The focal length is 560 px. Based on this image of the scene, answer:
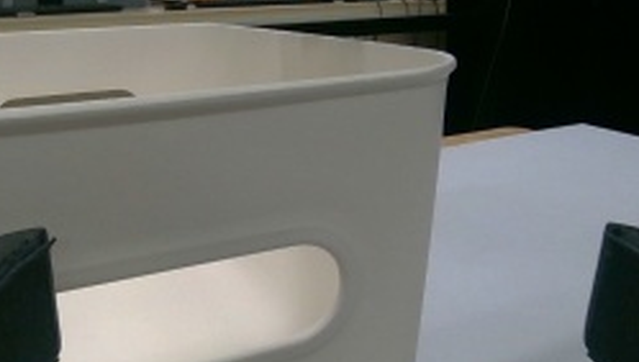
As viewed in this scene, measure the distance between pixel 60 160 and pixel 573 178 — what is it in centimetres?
50.7

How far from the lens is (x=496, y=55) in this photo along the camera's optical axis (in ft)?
5.095

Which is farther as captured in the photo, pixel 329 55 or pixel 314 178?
pixel 329 55

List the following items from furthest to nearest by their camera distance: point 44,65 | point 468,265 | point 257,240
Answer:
point 468,265 > point 44,65 > point 257,240

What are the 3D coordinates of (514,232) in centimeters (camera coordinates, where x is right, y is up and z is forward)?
(13.9, -3.7, 41.4)

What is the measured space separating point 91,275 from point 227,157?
0.036 meters

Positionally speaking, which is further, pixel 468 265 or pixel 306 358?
pixel 468 265

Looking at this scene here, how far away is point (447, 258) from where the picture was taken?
0.372 metres

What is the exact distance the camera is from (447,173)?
0.544m

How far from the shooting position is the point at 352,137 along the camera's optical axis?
0.129m

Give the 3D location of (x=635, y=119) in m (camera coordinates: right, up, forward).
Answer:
(0.673, 0.130, 1.275)

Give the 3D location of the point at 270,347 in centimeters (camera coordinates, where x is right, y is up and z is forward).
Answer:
(-1.2, -4.1, 13.6)

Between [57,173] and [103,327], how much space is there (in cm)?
20.3

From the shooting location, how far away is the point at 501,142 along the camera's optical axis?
0.650 m

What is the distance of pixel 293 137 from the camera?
0.121 meters

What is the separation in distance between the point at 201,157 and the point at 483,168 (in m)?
0.485

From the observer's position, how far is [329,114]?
12.4cm

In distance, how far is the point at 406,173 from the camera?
0.143 metres

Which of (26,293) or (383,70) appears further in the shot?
(383,70)

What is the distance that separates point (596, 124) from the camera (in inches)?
53.22

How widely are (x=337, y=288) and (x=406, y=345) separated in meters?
0.038

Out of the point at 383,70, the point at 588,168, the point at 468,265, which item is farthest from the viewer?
the point at 588,168

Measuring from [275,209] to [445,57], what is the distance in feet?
0.217
